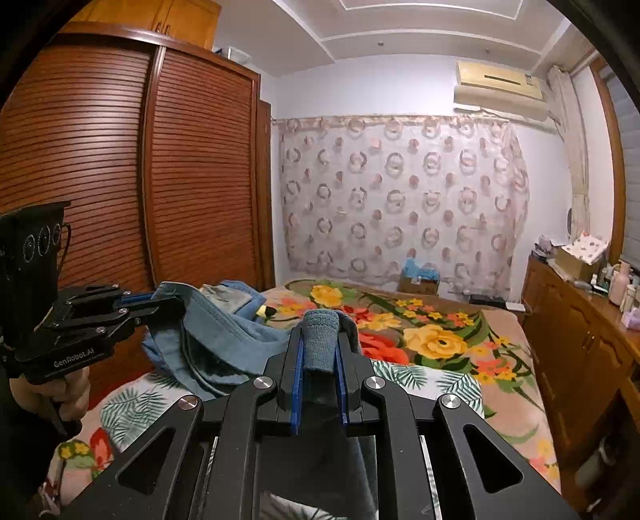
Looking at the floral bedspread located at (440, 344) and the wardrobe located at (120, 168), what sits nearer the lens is the wardrobe.
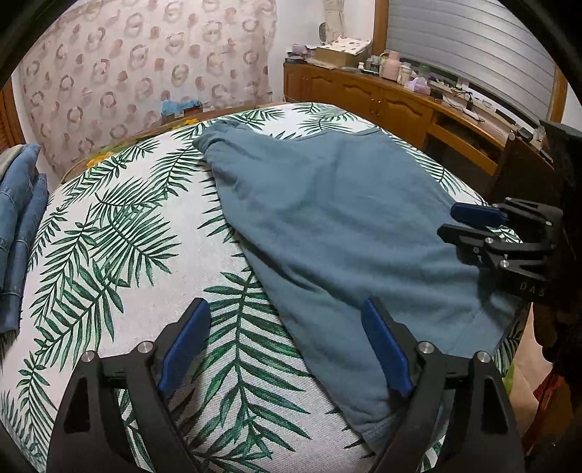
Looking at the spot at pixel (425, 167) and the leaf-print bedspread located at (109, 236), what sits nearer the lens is the leaf-print bedspread located at (109, 236).
